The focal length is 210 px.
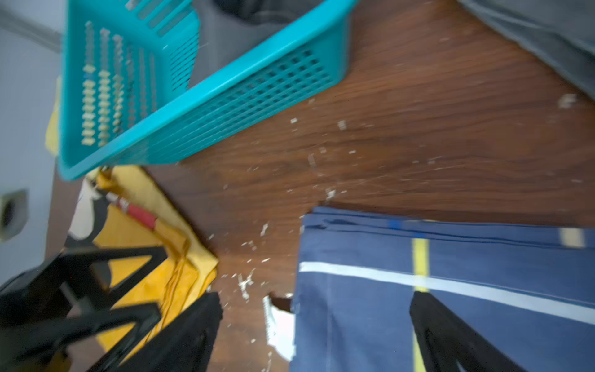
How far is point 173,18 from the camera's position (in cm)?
31.9

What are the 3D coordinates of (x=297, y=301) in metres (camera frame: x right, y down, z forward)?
(-0.004, 0.105, 0.204)

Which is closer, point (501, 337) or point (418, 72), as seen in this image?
point (501, 337)

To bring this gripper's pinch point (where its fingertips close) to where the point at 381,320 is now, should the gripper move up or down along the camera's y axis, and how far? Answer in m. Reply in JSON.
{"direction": "down", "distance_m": 0.055}

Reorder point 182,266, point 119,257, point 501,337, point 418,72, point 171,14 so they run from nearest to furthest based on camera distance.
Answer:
point 501,337, point 418,72, point 119,257, point 182,266, point 171,14

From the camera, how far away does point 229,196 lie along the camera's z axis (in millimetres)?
268

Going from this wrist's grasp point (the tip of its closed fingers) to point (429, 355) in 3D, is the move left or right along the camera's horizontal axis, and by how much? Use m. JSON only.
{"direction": "right", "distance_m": 0.049}

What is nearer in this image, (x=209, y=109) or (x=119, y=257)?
(x=209, y=109)

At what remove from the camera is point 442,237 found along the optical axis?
167 millimetres

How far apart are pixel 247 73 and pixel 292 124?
0.108 m

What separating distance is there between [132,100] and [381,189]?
364 mm

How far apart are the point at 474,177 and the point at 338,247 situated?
0.406 feet

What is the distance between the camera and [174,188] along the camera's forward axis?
1.029 ft

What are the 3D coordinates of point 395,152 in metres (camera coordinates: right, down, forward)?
(0.088, -0.030, 0.194)

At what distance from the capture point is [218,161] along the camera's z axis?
0.282 metres

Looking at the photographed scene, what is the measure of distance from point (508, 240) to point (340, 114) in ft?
0.549

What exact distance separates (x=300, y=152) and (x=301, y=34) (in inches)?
4.81

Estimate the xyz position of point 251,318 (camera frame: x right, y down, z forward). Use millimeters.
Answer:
(-56, 138, 234)

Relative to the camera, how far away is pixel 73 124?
0.805 feet

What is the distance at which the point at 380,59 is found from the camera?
20.8cm

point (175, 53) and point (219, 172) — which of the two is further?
point (175, 53)

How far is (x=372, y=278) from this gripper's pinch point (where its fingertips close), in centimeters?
10.8

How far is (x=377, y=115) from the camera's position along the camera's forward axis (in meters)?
0.204

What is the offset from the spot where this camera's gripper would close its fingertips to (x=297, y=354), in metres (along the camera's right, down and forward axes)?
(-0.004, 0.094, 0.097)

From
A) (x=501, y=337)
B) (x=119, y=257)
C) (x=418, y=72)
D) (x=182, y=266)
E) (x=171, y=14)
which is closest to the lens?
(x=501, y=337)

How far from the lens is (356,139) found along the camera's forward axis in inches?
8.28

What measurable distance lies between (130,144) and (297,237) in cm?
17.5
